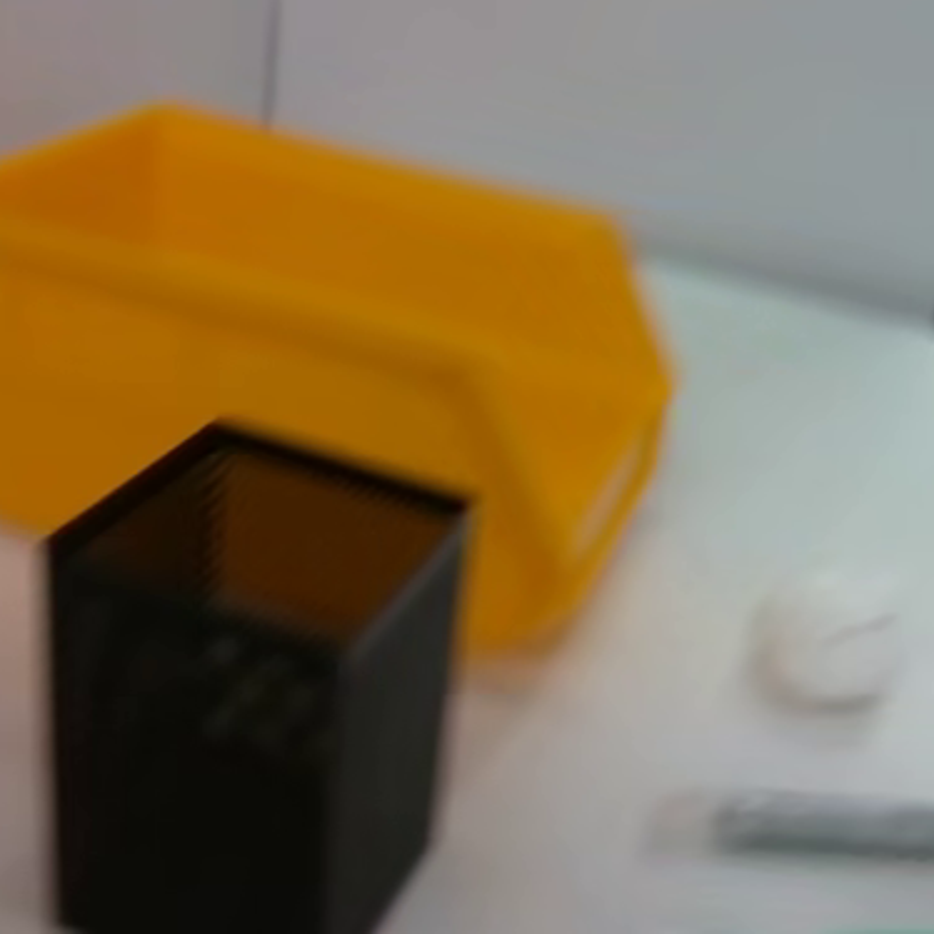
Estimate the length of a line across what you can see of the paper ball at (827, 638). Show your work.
Real span ≈ 4.2 cm
Opposite edges: (827, 573), (827, 707)
Span in pixels = 707 − 573 = 134 px
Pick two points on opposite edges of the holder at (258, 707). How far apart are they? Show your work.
Real span ≈ 9.1 cm
Opposite edges: (48, 679), (450, 679)
Span in pixels = 450 − 48 = 402 px
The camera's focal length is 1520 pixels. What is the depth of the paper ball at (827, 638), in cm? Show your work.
Distance from the camera = focal length × real span / span in pixels = 1520 × 4.2 / 134 = 47.6 cm
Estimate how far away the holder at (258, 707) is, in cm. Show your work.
Distance from the camera = focal length × real span / span in pixels = 1520 × 9.1 / 402 = 34.4 cm
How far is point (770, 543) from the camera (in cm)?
58.3
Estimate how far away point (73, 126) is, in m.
0.67
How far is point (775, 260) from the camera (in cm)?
85.7
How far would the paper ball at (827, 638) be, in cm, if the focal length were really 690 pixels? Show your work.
Distance from the camera = focal length × real span / span in pixels = 690 × 4.2 / 134 = 21.6 cm
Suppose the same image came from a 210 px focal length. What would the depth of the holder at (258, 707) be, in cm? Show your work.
Distance from the camera = focal length × real span / span in pixels = 210 × 9.1 / 402 = 4.8 cm
